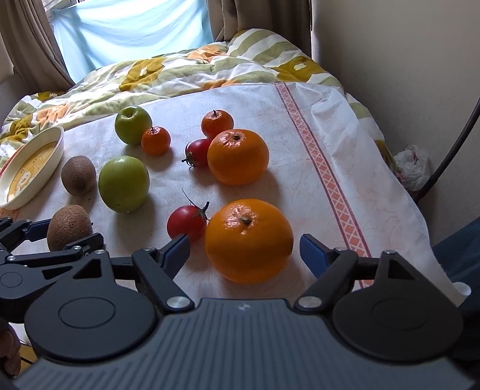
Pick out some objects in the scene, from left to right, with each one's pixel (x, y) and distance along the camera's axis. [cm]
brown kiwi: [70, 223]; 16.8 cm
brown kiwi: [78, 174]; 21.7 cm
light blue cloth: [90, 35]; 105.5 cm
green apple: [124, 181]; 18.8 cm
green apple: [131, 123]; 25.8 cm
orange fruit: [156, 141]; 25.1 cm
red tomato: [191, 220]; 17.4 cm
red tomato: [196, 152]; 23.0 cm
orange fruit: [214, 122]; 25.6 cm
orange fruit: [235, 157]; 19.8 cm
orange fruit: [247, 241]; 13.1 cm
brown curtain: [291, 19]; 108.3 cm
white tablecloth: [332, 182]; 21.5 cm
clear plastic bag: [413, 170]; 54.2 cm

